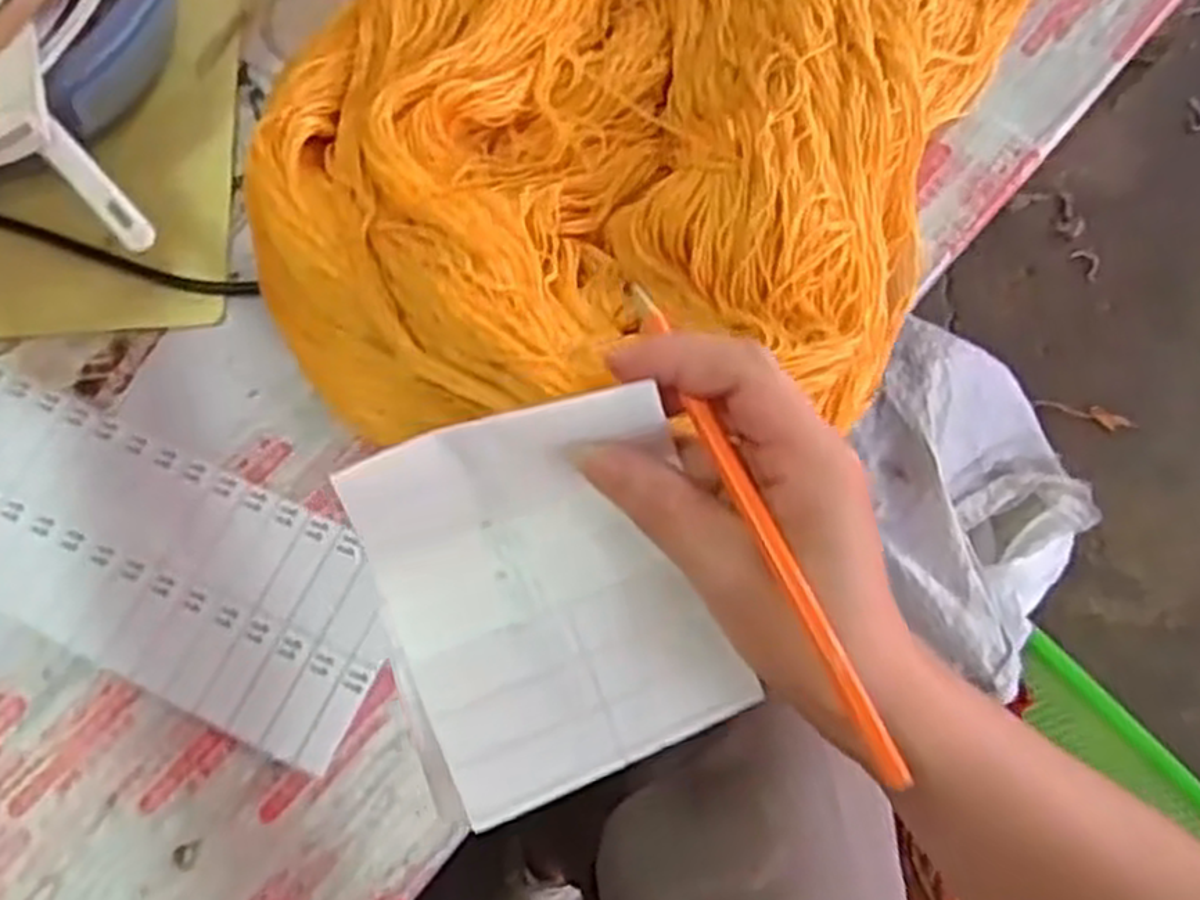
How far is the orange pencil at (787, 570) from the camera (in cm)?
30.8
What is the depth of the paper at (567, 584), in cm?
32.4
